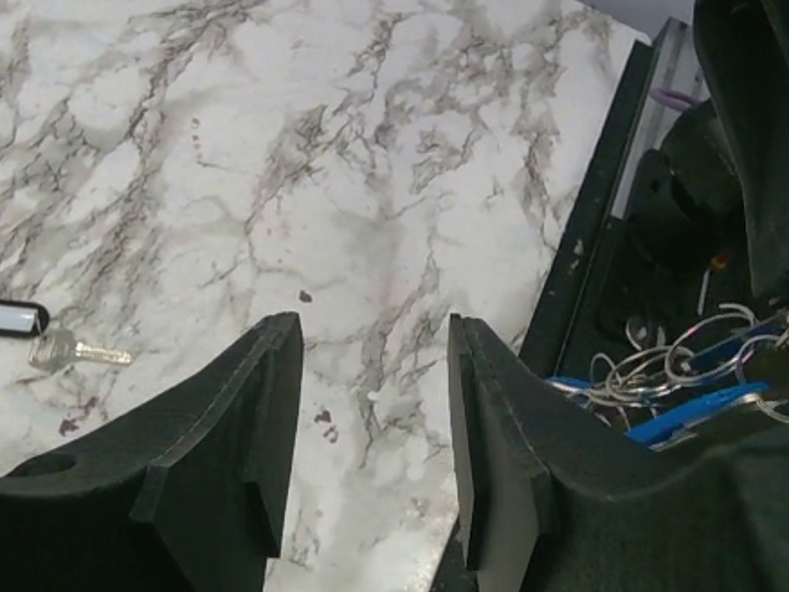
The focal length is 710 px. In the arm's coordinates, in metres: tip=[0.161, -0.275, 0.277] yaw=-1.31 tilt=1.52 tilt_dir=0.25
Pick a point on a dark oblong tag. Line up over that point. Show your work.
Dark oblong tag: at (4, 319)
Spot straight below the gripper: (268, 585)
Error right in the picture ~ -0.161 m
Error up in the picture ~ 0.126 m
Picture right, in the arm's axes = (cos(yaw), sin(yaw)) = (cos(-1.31), sin(-1.31)) = (0.258, -0.966)
Picture up, in the arm's axes = (-sin(yaw), cos(yaw)) = (0.966, 0.258)
Move = error right * picture right + error up * picture up = -0.161 * (0.258, -0.966) + 0.126 * (0.966, 0.258) = (0.080, 0.188) m
New position = tip + move = (0.161, -0.275) + (0.080, 0.188) = (0.241, -0.087) m
Length of the move = sqrt(0.080**2 + 0.188**2) = 0.204 m
Already lined up (within 0.02 m)? 0.204 >= 0.02, so no
